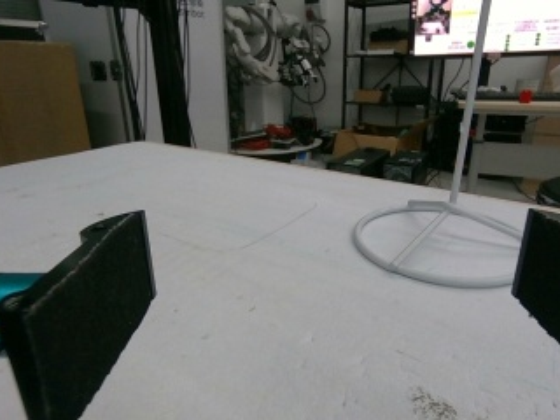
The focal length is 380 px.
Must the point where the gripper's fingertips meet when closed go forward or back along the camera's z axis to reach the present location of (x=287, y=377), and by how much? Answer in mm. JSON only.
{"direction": "forward", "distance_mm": 63}

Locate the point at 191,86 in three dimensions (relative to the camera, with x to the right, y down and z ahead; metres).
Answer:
(-0.570, -0.800, 2.479)

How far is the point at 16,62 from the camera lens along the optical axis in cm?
168.6

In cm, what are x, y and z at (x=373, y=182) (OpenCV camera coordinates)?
(10.9, -3.2, 44.1)

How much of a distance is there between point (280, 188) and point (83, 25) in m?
2.214

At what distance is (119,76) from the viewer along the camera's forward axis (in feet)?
6.941

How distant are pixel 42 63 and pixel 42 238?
182.9 cm

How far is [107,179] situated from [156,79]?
1.107 meters

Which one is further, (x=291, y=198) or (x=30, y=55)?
(x=30, y=55)

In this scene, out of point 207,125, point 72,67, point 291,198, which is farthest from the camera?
point 207,125

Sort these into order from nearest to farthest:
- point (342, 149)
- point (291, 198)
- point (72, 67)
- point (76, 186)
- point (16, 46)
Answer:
1. point (291, 198)
2. point (76, 186)
3. point (16, 46)
4. point (72, 67)
5. point (342, 149)

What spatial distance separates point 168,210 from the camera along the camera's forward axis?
0.377 m

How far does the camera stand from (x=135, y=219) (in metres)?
0.086

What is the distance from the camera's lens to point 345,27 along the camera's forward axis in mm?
3182

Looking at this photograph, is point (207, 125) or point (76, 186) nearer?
point (76, 186)

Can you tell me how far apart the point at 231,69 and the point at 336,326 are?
2973 mm

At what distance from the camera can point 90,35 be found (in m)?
2.109

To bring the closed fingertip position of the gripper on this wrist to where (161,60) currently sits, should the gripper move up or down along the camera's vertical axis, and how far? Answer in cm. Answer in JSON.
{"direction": "up", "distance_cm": 54.7}

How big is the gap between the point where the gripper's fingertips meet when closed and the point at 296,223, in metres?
0.228

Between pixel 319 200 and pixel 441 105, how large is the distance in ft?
8.190

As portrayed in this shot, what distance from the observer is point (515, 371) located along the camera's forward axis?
0.171m

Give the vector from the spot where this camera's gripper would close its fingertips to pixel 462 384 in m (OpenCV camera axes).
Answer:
(0.069, 0.072, 0.054)

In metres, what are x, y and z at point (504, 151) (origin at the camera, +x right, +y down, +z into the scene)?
(0.976, -0.254, 1.610)

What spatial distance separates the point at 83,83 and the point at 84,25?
1.039 ft

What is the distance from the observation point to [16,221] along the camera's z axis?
361mm

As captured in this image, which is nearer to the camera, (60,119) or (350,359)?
(350,359)

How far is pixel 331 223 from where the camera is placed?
0.337 metres
